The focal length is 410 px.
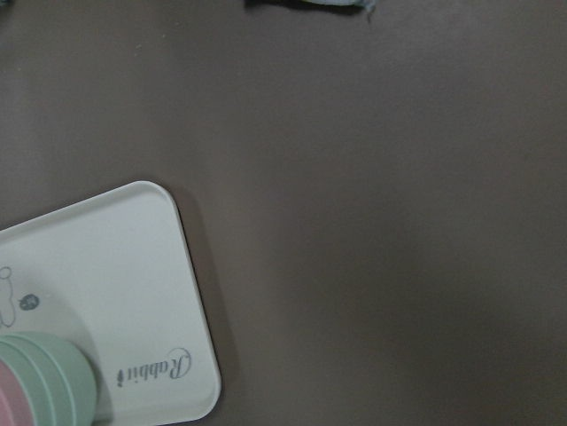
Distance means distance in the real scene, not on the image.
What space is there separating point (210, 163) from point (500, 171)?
23.4 cm

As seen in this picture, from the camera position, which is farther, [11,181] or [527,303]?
[11,181]

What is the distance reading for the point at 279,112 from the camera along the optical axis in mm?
347

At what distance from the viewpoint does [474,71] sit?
0.302 meters

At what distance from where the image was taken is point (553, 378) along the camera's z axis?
29.3 cm

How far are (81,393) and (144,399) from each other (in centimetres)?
5.8

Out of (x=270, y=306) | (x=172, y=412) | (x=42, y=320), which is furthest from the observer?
(x=42, y=320)

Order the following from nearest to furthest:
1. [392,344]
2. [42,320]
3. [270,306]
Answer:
[392,344] → [270,306] → [42,320]

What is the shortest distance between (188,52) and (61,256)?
239mm

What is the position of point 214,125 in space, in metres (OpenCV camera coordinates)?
(-0.062, -0.077, 0.364)

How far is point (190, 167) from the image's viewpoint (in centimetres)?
37.3

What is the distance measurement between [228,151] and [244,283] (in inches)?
4.62

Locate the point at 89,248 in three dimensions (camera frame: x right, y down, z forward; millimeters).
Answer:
(-193, 37, 406)

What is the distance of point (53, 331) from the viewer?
1.389 ft

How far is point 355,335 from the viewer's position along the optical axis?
33.4 centimetres

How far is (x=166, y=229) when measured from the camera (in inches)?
15.00

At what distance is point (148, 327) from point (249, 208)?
0.154m

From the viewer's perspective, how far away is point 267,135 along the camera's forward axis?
13.80 inches

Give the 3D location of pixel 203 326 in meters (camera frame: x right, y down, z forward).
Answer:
(-0.073, 0.103, 0.370)

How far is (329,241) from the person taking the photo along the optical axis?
338 millimetres

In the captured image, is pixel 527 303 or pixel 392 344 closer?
pixel 527 303

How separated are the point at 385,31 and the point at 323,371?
0.279 m

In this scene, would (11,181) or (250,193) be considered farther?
(11,181)
